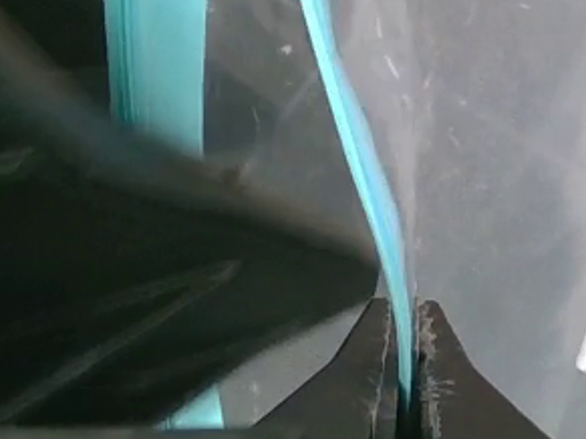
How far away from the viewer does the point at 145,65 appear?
12.2 centimetres

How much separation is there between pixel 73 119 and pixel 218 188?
1.05 inches

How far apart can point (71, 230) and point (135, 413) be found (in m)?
0.040

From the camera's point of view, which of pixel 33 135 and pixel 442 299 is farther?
pixel 442 299

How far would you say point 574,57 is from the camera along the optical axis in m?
0.337

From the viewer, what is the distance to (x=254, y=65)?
1.228ft

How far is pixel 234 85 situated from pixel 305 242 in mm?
246

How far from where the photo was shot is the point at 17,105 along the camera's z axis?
10.1cm

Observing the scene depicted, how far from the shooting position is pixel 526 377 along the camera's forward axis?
1.035 feet

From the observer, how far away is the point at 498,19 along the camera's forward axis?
13.45 inches

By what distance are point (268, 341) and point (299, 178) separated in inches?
8.40

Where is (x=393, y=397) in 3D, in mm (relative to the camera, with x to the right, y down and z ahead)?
(12, 22, 95)

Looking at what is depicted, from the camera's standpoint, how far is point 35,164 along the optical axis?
106 mm

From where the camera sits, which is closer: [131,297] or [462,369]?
[462,369]

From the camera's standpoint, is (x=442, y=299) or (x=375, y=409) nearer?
(x=375, y=409)

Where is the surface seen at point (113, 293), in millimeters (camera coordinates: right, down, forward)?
(-27, 11, 126)

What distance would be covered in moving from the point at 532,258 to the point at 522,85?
0.252ft

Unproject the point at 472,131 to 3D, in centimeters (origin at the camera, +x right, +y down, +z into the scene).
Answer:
(7.8, -3.8, 33.7)

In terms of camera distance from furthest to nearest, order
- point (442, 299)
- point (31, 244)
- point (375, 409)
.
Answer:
point (442, 299) > point (31, 244) > point (375, 409)

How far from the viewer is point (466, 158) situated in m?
0.336

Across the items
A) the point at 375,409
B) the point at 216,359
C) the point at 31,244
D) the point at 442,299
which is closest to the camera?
the point at 375,409

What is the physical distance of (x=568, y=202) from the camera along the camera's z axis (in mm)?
329
